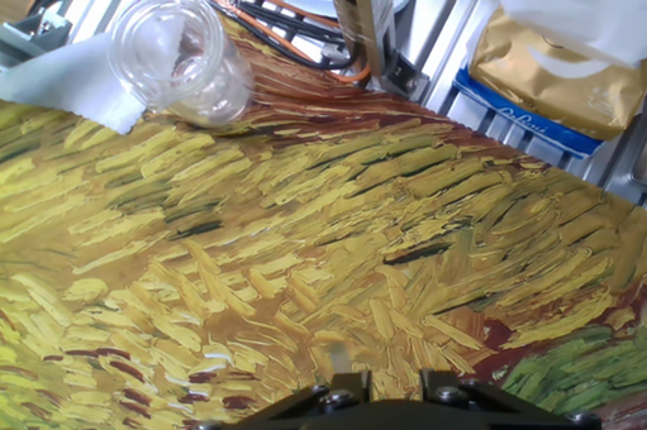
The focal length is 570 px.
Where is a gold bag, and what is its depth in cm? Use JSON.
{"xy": [593, 103], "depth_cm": 44.3}
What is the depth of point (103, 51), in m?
0.503
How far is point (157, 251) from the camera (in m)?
0.513
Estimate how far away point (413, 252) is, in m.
0.514
